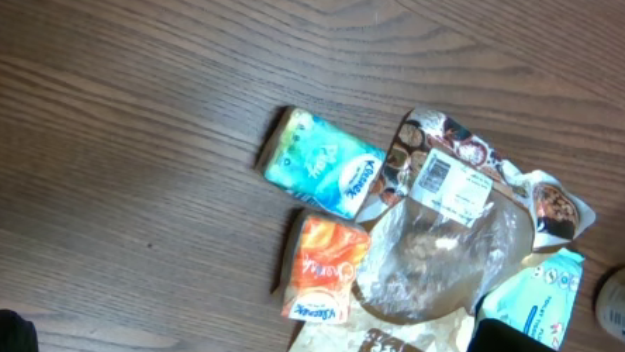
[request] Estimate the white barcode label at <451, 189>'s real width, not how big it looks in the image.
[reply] 5.0 centimeters
